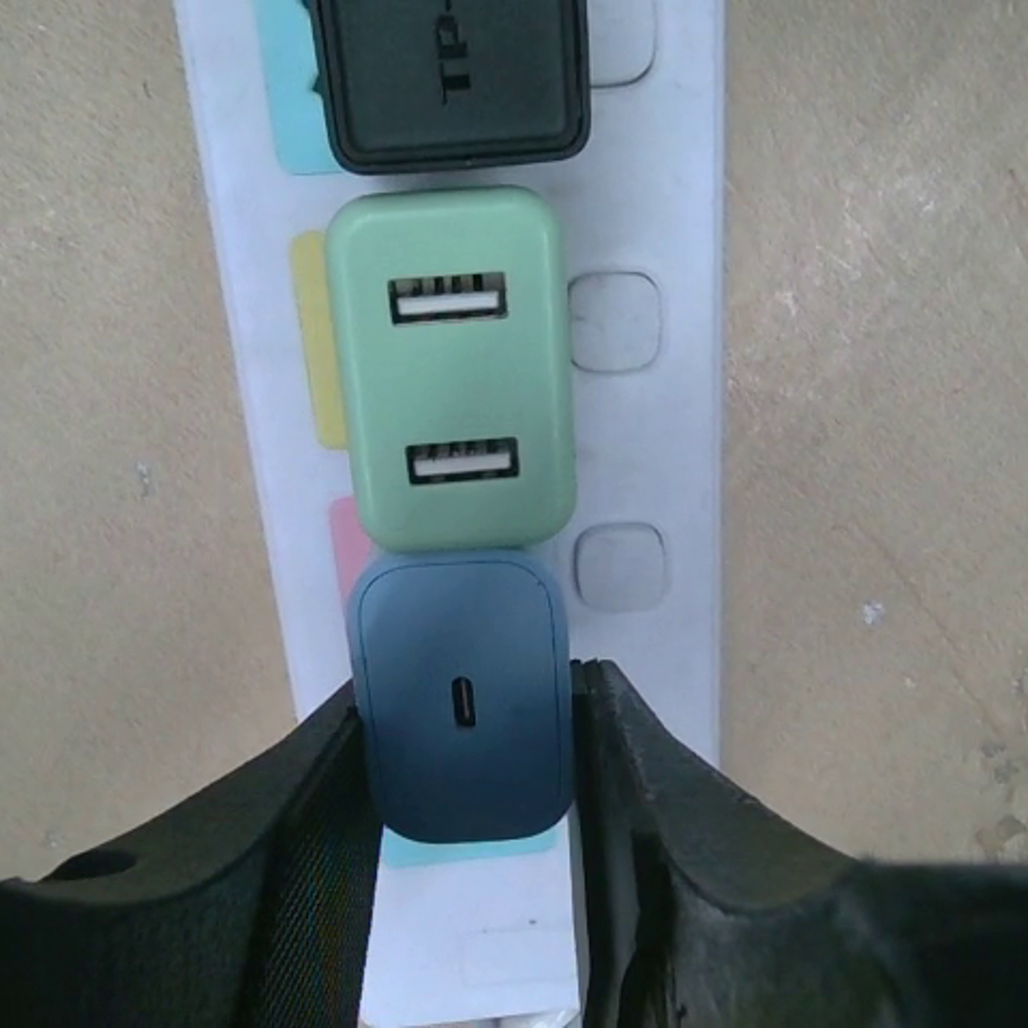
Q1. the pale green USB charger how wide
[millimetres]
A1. 28 millimeters

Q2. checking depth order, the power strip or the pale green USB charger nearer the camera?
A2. the pale green USB charger

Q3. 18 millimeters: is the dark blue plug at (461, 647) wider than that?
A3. yes

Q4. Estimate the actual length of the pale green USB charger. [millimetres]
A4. 44 millimeters

